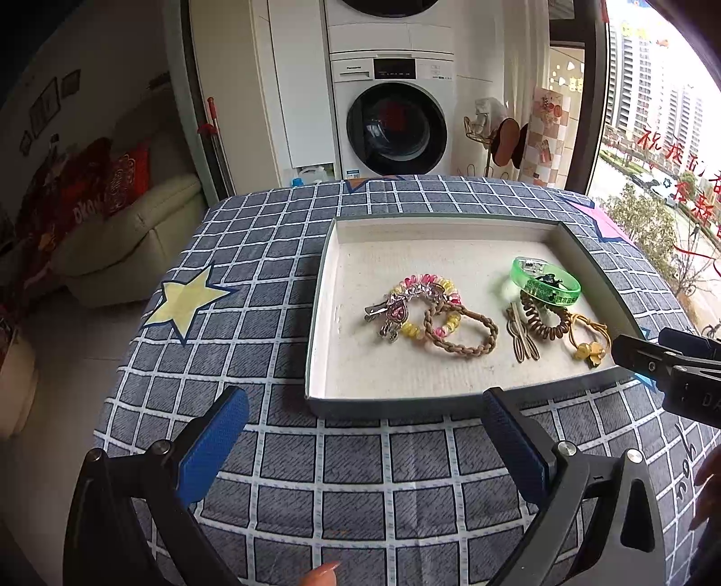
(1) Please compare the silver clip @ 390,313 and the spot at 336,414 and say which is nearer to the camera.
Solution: The spot at 336,414.
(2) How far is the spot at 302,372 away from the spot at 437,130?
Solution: Around 119.3 centimetres.
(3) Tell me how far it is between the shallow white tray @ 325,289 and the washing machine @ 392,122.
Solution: Around 118.7 centimetres.
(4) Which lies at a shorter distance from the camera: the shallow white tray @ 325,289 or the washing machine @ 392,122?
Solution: The shallow white tray.
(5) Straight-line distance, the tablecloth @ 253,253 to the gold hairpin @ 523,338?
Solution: Around 31.1 centimetres.
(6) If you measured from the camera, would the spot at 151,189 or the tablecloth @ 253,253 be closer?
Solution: The tablecloth @ 253,253.
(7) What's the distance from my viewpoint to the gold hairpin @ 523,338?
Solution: Around 20.3 centimetres.
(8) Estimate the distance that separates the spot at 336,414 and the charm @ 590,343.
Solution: Around 22.5 centimetres.
